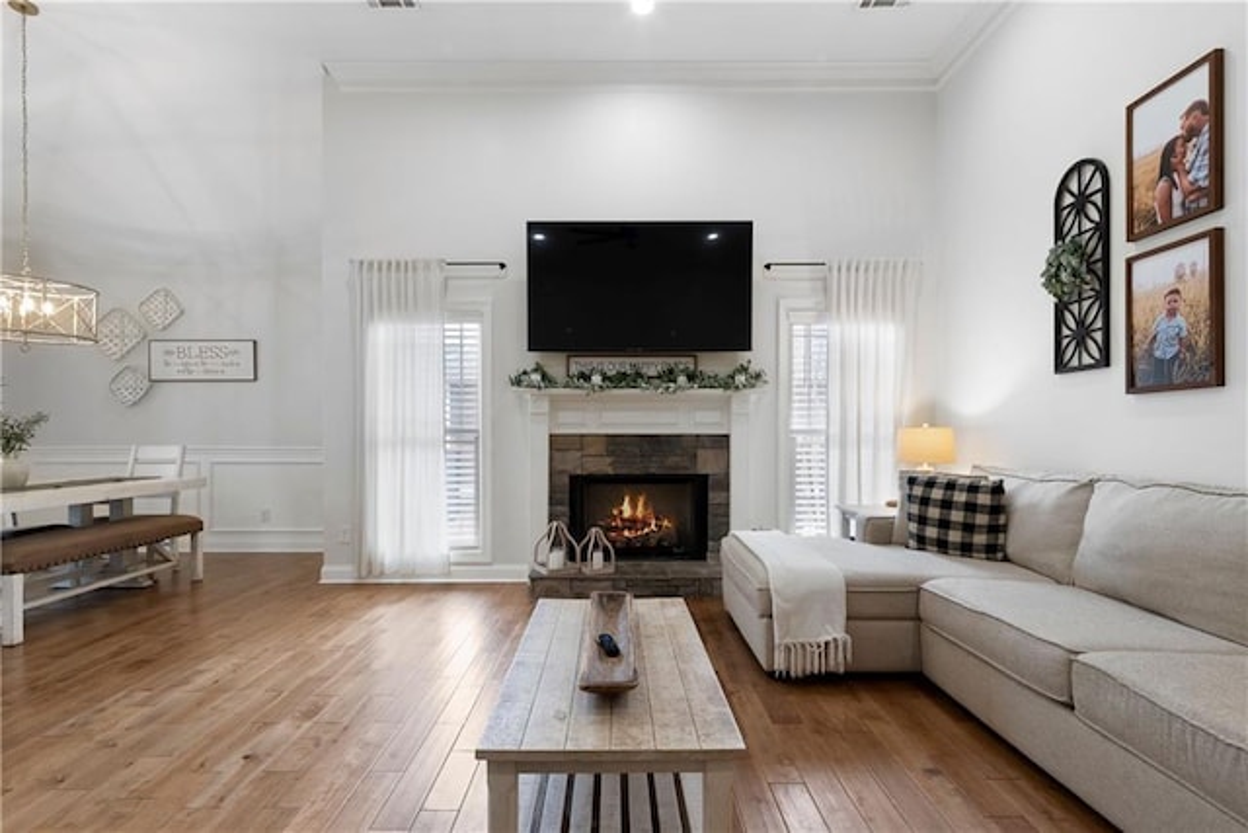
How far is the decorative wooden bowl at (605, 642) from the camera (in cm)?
213.7
